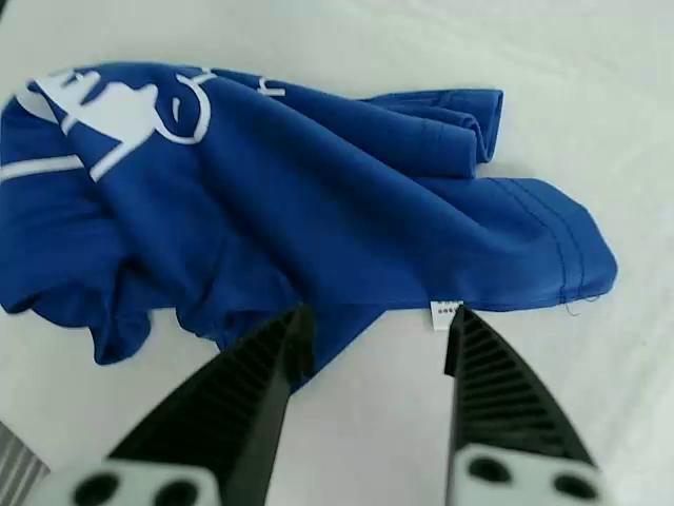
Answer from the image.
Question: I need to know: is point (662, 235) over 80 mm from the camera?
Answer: Yes.

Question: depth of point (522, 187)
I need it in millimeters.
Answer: Point (522, 187) sits about 170 mm away.

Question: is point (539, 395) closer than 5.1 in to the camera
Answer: Yes.

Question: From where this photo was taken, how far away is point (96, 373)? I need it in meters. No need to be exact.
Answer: Maybe 0.25 m.

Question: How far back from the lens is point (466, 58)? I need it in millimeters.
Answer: Depth: 208 mm.

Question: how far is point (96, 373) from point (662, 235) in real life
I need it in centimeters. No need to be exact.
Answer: Close to 27 cm.

